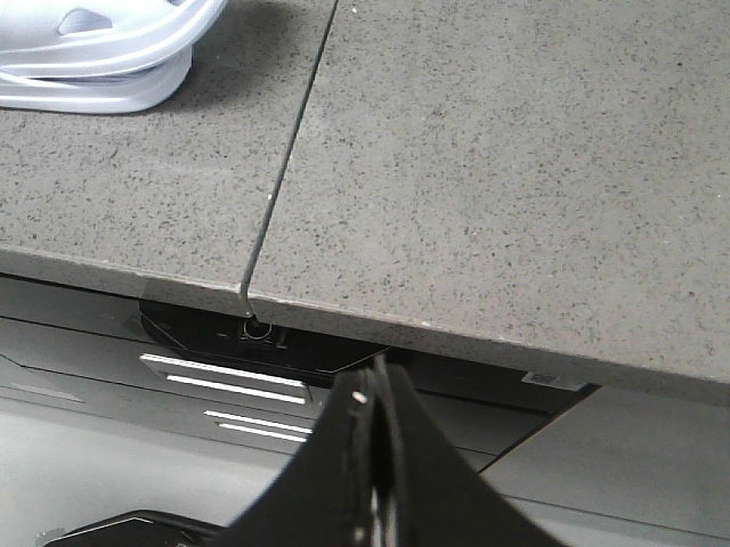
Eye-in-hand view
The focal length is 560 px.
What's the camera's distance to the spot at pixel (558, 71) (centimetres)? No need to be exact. 37
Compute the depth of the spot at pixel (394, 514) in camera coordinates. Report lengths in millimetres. 73
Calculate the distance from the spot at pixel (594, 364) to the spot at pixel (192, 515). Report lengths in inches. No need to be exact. 39
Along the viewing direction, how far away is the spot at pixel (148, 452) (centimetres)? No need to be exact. 111
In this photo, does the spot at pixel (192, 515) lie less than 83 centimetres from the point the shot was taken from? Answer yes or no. no
